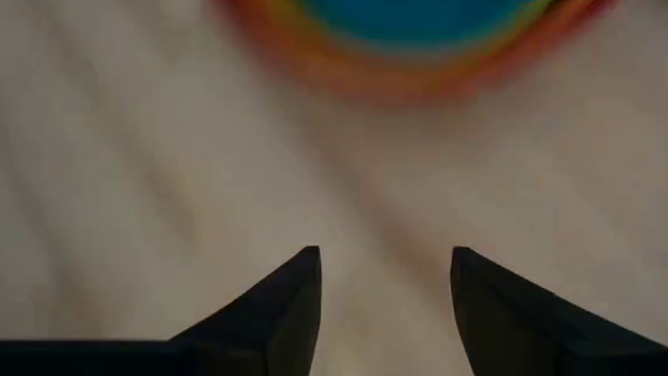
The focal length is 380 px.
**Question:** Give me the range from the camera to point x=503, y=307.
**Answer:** 72 mm.

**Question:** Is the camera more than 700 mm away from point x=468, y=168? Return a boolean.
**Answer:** False

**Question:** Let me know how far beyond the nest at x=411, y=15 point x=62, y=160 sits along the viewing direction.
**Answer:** 138 mm.

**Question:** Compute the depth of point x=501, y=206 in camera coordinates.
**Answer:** 278 mm.

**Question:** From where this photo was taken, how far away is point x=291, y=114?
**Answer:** 324 mm.

